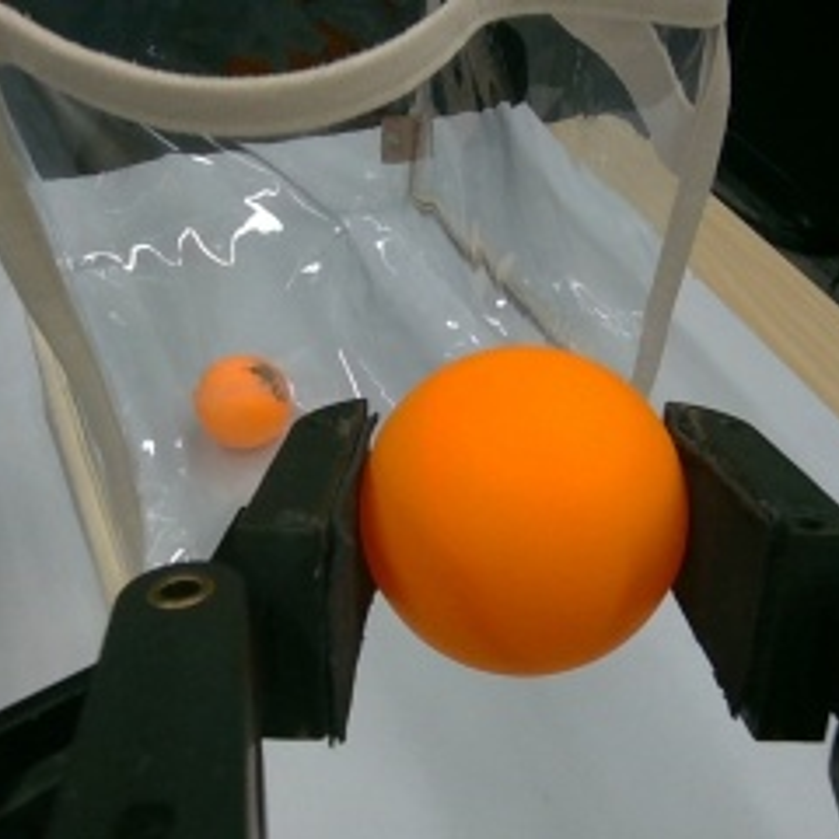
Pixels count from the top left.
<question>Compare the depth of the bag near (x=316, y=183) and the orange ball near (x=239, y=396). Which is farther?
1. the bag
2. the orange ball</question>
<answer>1.</answer>
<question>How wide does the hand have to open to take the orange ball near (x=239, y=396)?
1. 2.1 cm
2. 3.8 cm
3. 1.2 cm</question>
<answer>2.</answer>
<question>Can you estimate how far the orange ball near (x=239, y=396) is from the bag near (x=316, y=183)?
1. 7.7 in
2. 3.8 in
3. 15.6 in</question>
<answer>1.</answer>
